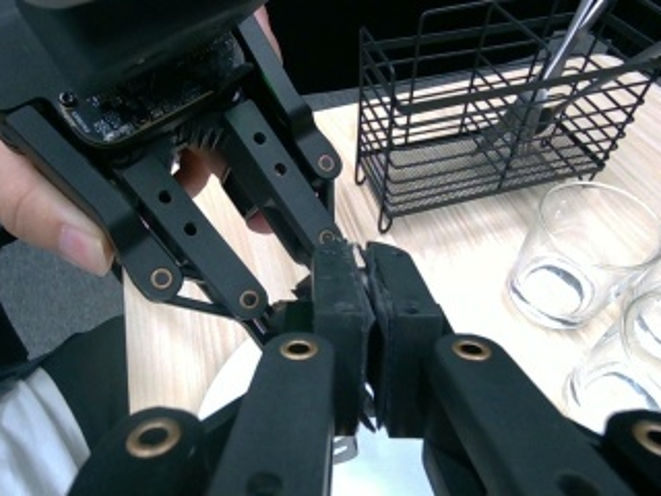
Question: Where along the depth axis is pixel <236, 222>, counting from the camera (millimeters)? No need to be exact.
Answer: 396 mm

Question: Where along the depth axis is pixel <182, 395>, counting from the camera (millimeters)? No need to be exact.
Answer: 299 mm

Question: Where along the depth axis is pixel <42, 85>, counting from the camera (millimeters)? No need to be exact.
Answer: 100 mm

